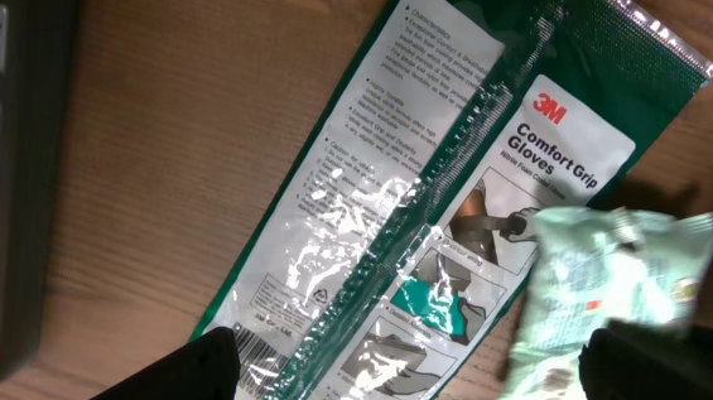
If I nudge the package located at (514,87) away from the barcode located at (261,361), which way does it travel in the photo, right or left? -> Right
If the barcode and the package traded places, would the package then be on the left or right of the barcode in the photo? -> Left
